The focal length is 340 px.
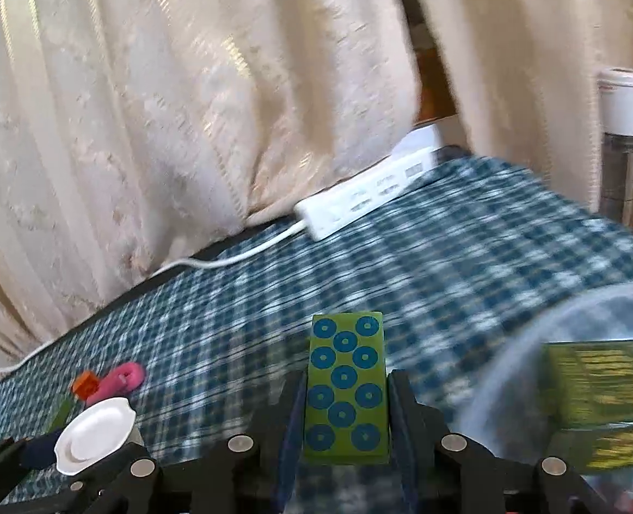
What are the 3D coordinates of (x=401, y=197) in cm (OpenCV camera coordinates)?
(10.3, -7.5, 39.9)

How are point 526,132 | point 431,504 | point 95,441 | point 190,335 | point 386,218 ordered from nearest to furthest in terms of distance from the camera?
point 431,504 → point 95,441 → point 190,335 → point 386,218 → point 526,132

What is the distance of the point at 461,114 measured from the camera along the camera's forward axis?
0.418 m

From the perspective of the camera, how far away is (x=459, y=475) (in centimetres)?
5.7

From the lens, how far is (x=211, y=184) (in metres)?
0.387

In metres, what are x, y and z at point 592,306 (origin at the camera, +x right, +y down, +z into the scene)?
(0.151, 0.023, 0.137)

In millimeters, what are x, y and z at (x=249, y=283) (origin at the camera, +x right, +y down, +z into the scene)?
(-75, 28, 368)

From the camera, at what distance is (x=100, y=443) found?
127 mm

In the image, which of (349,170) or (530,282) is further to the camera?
(349,170)

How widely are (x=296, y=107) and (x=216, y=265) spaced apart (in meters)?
0.231

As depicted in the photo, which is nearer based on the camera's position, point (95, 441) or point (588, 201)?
point (95, 441)

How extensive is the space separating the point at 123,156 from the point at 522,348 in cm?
49.3

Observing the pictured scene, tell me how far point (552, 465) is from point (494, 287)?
0.185m

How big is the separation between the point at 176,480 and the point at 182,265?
0.466 meters

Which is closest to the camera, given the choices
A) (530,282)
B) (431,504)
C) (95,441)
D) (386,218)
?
(431,504)

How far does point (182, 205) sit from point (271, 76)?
0.202m

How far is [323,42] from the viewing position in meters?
0.281

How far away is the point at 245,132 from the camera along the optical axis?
38.9 cm

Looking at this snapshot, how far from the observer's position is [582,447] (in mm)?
80

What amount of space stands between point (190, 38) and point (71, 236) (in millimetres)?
353

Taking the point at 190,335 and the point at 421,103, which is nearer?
the point at 190,335

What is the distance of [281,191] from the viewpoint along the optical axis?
436mm

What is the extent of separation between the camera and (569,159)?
1.181ft
